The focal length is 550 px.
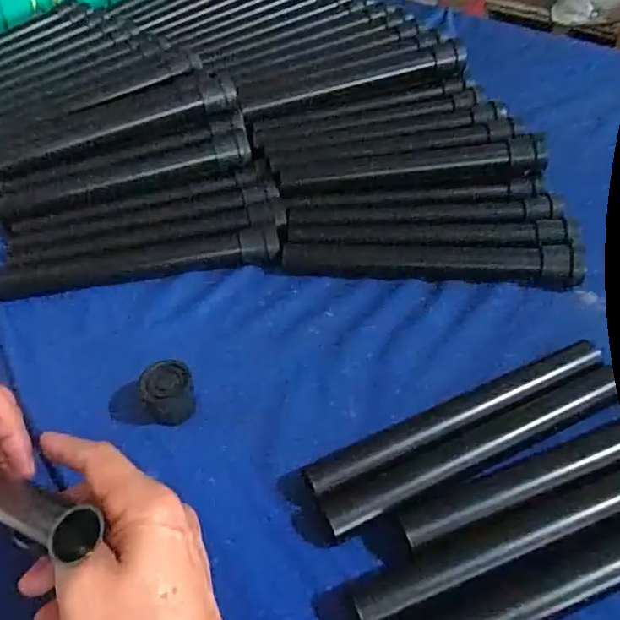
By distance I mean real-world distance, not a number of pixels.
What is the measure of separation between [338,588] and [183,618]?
0.100 m

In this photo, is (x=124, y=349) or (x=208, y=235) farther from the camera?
(x=208, y=235)

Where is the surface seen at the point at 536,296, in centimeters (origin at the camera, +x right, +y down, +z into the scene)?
(18.4, -1.1, 44.6)

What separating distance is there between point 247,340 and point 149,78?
33.5 centimetres

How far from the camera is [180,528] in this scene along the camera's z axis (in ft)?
0.831

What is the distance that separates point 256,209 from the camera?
1.686ft

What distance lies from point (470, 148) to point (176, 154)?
0.928ft

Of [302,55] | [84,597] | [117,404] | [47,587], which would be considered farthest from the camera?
[302,55]

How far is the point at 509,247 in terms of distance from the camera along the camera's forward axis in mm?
458

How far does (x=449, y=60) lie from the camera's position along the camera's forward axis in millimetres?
591

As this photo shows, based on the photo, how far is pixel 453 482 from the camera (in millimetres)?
324

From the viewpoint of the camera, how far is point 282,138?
22.34 inches

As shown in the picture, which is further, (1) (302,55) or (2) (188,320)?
(1) (302,55)

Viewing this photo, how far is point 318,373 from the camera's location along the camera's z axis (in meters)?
0.407

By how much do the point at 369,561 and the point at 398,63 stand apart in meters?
0.511

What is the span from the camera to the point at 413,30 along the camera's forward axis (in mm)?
630

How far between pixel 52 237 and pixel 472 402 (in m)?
0.387

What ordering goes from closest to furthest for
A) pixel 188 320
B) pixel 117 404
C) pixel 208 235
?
pixel 117 404
pixel 188 320
pixel 208 235

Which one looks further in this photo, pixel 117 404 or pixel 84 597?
pixel 117 404

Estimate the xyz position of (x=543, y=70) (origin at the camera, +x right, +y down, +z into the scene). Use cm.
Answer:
(30.1, -30.9, 70.8)

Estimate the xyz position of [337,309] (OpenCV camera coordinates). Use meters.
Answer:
(0.023, 0.000, 0.452)

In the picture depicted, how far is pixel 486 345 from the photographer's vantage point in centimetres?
40.9

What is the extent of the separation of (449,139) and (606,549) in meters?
0.380
